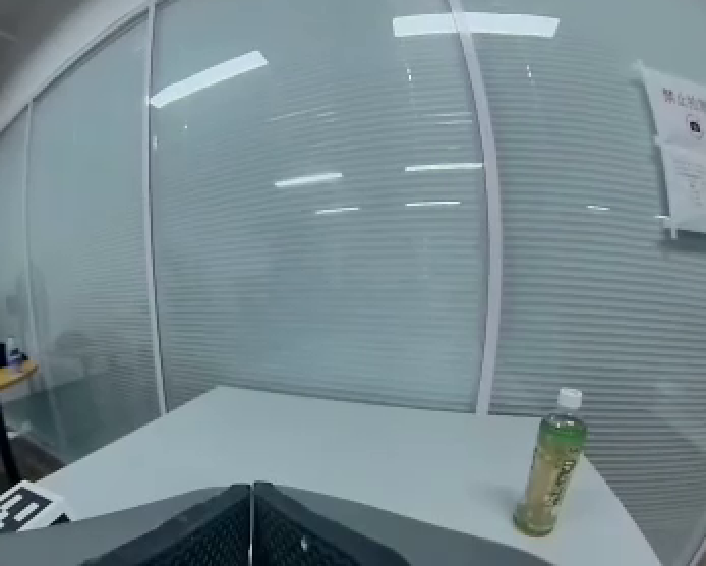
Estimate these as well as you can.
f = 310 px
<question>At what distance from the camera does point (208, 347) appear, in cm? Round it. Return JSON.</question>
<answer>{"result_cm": 93}</answer>
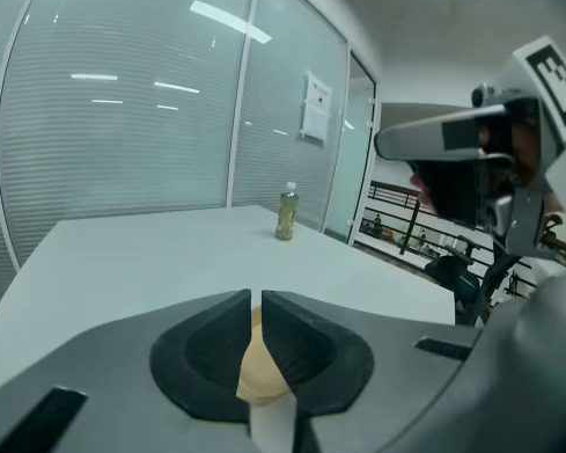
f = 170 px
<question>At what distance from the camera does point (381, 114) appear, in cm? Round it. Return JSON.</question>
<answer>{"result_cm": 228}</answer>
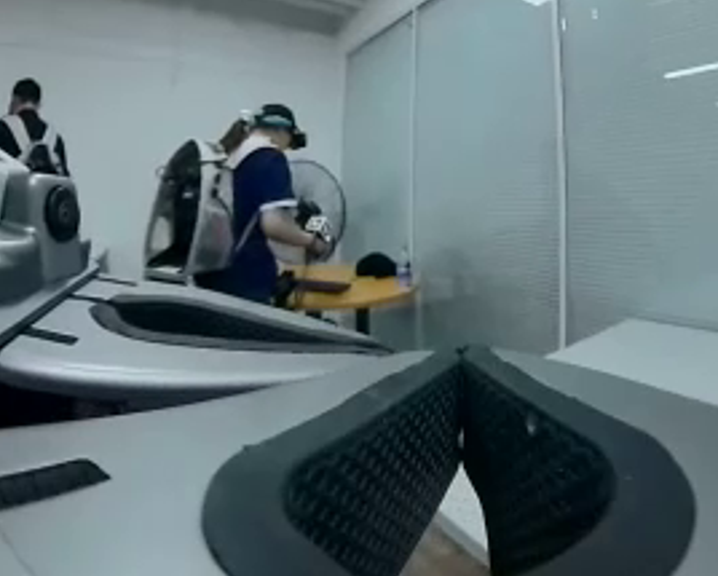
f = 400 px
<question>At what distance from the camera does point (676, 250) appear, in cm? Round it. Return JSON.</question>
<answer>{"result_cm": 102}</answer>
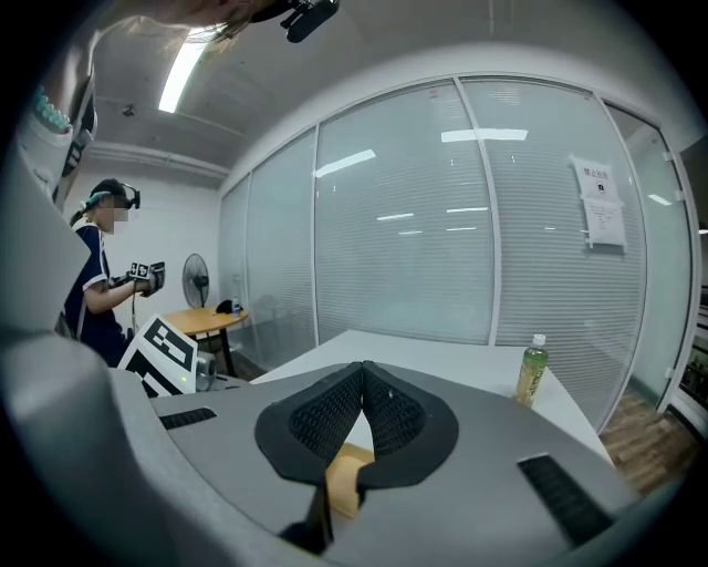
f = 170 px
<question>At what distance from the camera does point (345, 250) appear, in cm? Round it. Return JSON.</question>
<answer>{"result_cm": 103}</answer>
